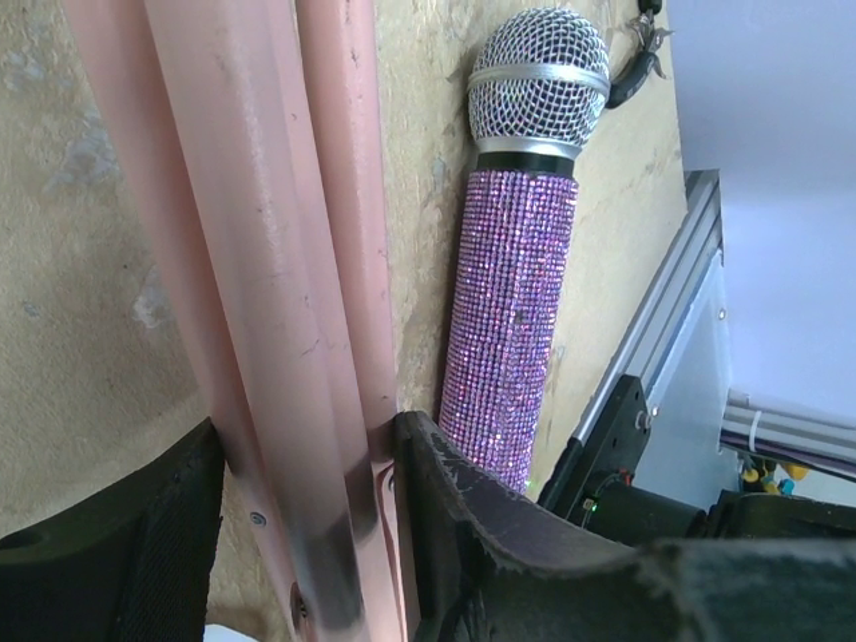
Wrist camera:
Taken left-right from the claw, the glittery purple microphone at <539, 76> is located 2.9 inches right.
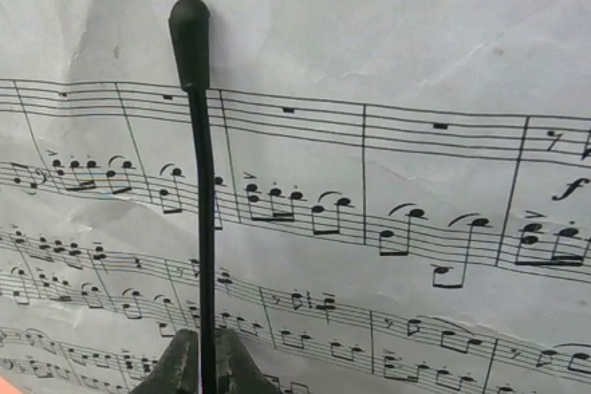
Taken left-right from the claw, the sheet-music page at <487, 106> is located 1.8 inches right.
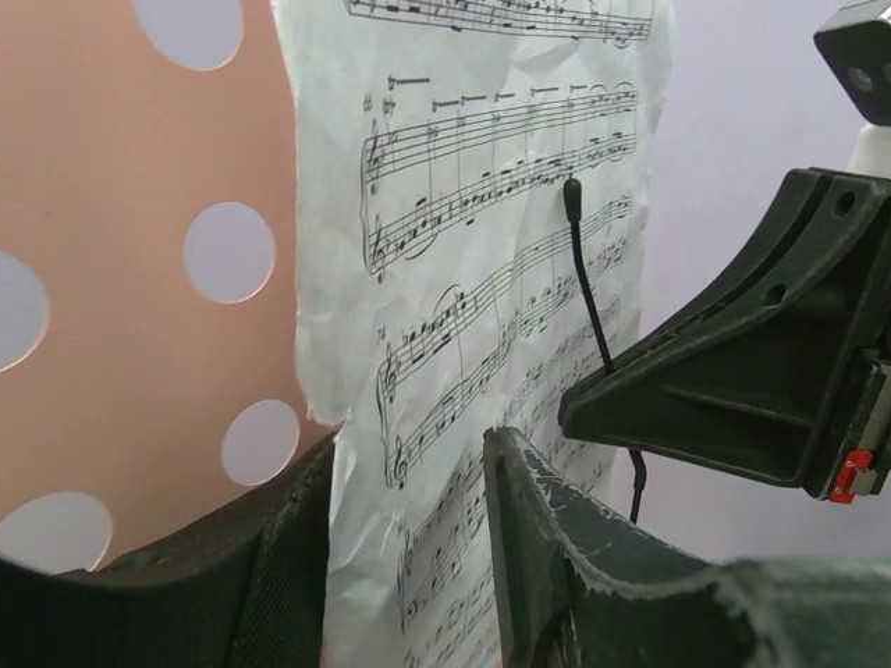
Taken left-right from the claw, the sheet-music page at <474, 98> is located 0.5 inches right.
